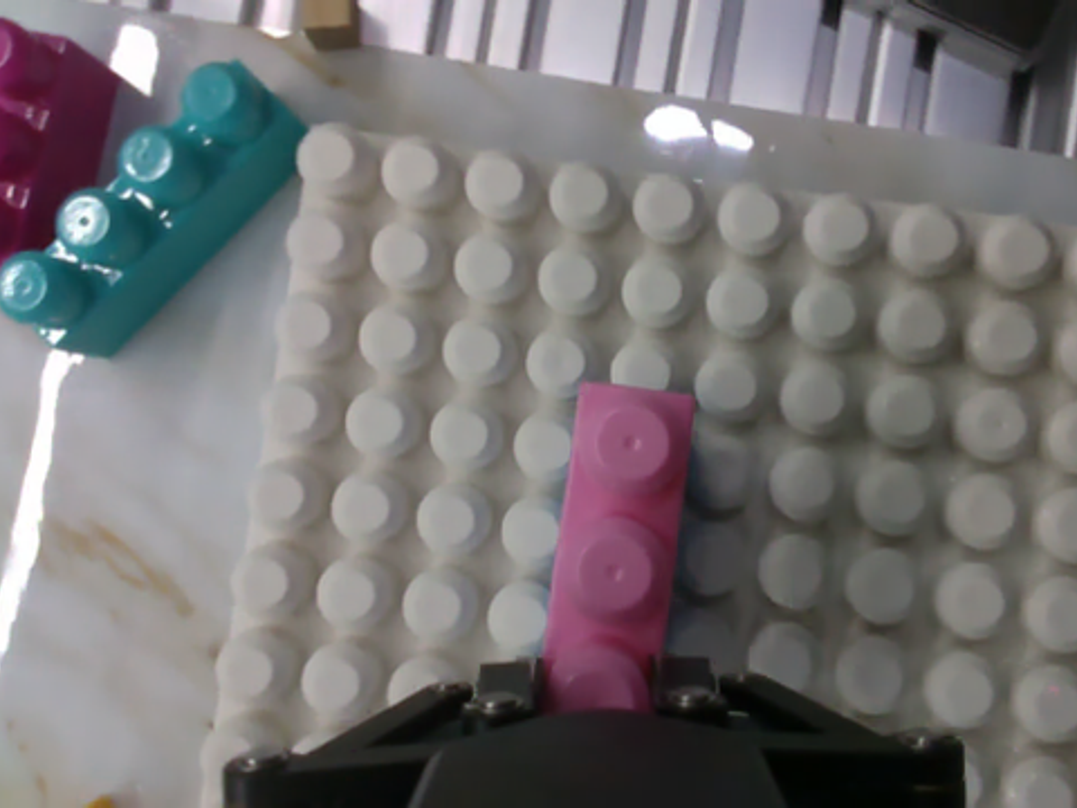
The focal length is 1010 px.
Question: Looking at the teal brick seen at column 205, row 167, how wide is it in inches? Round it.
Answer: Approx. 2 inches.

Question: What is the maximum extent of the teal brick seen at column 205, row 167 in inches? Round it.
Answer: Approx. 5 inches.

